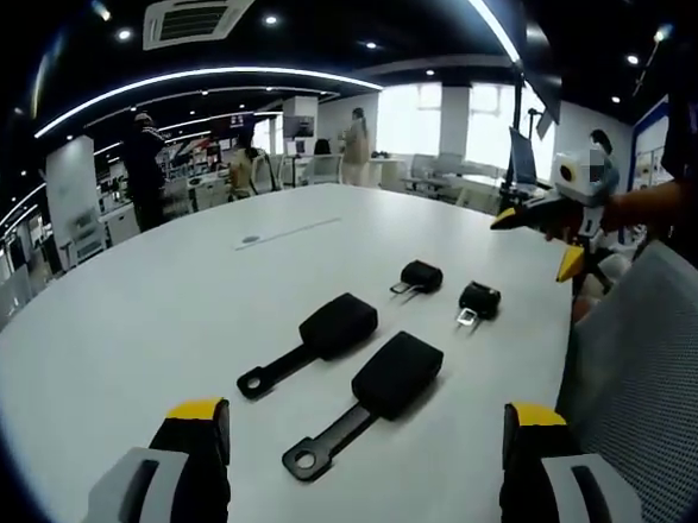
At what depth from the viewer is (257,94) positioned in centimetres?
465.8

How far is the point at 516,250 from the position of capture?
45.9cm

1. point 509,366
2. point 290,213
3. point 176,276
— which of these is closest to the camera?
point 509,366

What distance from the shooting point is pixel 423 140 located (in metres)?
4.25

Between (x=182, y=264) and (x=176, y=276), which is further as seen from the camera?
(x=182, y=264)

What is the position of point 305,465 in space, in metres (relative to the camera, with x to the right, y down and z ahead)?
(-0.033, 0.140, 0.131)

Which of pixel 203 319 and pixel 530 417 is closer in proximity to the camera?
pixel 530 417

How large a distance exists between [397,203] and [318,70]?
484.9 cm

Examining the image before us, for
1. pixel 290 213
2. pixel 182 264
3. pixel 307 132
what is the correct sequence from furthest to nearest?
pixel 307 132 > pixel 290 213 > pixel 182 264

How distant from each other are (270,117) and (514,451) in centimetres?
702.8

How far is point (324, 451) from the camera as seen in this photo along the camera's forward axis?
14.1 centimetres

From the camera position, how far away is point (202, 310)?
0.30 meters

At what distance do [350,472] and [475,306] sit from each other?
0.24 m

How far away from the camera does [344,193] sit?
949mm

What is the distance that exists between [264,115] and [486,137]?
17.098ft

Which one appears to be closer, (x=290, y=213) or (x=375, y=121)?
(x=290, y=213)

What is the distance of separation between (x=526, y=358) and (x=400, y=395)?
0.512 ft

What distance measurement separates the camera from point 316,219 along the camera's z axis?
63.4 centimetres

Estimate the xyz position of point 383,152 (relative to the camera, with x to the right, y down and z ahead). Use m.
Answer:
(0.619, -2.049, 4.387)

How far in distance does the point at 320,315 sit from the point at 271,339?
62 mm

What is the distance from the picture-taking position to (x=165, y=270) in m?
0.41

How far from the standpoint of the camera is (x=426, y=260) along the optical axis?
0.41 metres

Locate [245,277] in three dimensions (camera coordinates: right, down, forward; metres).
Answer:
(-0.164, 0.023, 0.375)
